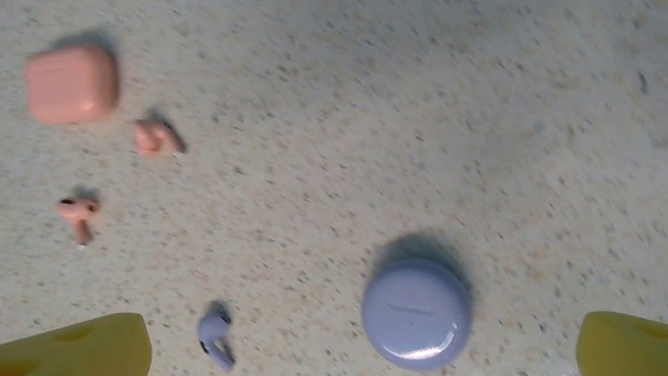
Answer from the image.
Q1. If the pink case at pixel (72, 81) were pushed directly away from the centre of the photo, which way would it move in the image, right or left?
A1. left

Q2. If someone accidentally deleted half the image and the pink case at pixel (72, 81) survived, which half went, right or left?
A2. right

